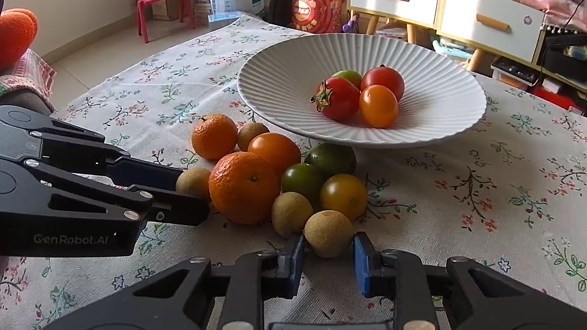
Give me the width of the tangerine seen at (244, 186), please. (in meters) 0.039
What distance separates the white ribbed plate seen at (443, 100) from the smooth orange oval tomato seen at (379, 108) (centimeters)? 6.8
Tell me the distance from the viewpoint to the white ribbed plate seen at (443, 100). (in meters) 0.250
